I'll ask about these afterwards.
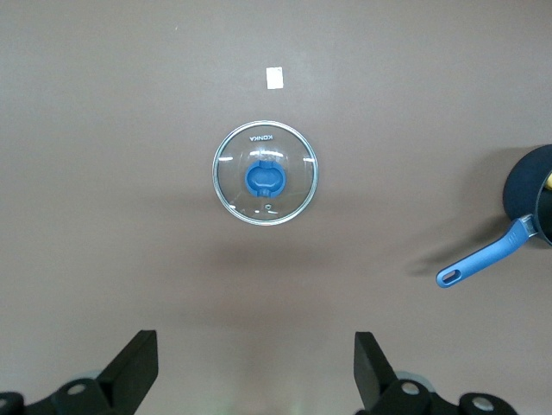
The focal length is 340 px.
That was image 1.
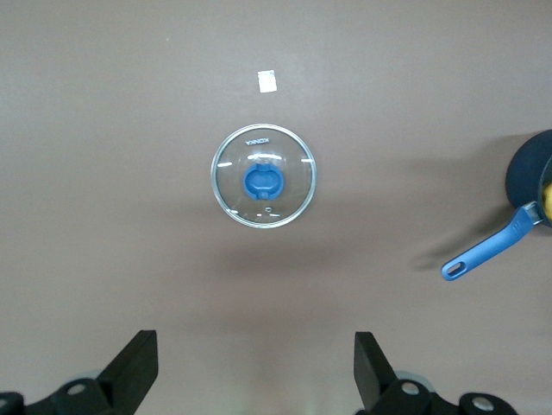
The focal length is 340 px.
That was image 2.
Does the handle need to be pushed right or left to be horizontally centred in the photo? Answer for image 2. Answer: left
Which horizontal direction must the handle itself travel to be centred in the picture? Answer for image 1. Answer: left
